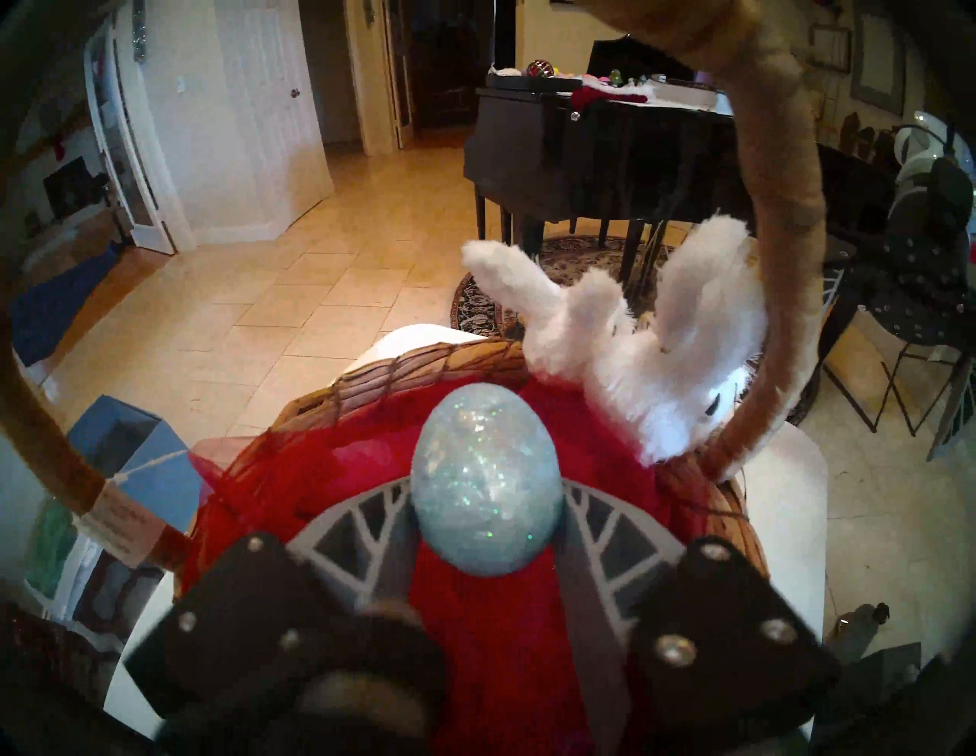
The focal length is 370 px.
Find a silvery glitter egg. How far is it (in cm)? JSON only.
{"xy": [486, 486], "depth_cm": 9.1}
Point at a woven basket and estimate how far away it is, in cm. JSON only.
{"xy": [496, 361], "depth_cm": 20.0}
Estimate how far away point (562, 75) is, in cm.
94.3
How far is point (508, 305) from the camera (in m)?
0.167
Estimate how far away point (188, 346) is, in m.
1.675
